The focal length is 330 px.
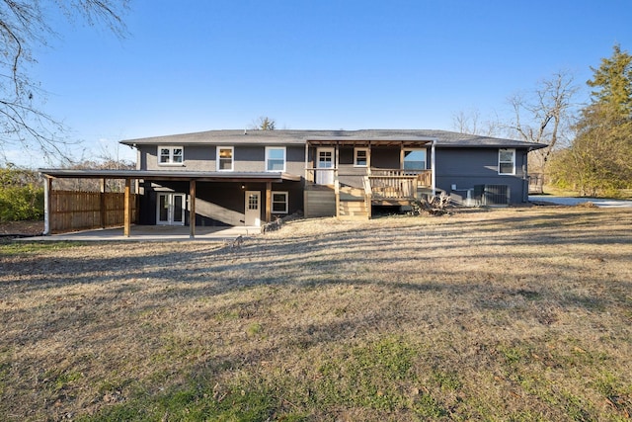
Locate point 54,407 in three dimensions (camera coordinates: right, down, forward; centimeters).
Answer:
(-185, 139, 234)

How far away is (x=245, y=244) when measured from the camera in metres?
9.41

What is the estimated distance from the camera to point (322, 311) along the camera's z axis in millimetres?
3990

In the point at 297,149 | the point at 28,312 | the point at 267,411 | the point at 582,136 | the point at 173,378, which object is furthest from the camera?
the point at 582,136

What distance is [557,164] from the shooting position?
979 inches

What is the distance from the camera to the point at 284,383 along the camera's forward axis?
8.39 ft

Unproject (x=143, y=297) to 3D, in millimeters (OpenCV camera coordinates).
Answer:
(-2468, 1244, 4734)

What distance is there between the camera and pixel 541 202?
1686 centimetres

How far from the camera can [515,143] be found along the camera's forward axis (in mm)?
15953

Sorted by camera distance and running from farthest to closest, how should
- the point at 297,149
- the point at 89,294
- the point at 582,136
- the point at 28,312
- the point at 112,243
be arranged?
the point at 582,136 → the point at 297,149 → the point at 112,243 → the point at 89,294 → the point at 28,312

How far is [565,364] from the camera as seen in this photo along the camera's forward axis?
8.86ft

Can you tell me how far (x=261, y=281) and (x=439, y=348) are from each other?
125 inches

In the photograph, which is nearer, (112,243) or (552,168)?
(112,243)

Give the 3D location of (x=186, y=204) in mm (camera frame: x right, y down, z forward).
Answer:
(-6517, -347, 16594)

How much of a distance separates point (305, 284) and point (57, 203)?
12.1 m

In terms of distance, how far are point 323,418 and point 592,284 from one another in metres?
4.37

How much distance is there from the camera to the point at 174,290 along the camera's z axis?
16.8 ft

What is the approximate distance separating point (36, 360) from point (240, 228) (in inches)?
484

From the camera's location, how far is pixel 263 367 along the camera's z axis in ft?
9.21

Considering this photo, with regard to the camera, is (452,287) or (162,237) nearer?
(452,287)

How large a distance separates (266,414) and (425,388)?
1162 millimetres

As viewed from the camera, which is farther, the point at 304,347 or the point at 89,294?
the point at 89,294

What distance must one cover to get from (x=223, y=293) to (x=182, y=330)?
129 cm
